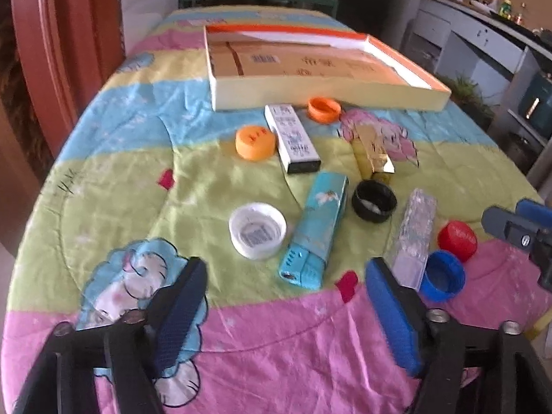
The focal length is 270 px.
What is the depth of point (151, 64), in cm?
30.5
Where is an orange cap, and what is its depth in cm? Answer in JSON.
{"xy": [324, 110], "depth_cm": 25.5}
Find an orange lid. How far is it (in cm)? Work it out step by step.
Position in the image: (255, 142)
Opposite edges: (235, 143), (276, 143)
Size in pixels = 276 - 235 = 41 px
True size ≈ 3.0 cm
Distance = focal length · true size / size in pixels = 270 · 3.0 / 41 = 19.8 cm
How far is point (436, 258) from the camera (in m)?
0.144
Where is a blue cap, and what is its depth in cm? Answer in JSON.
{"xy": [444, 277], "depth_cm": 14.2}
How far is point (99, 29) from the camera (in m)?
0.238
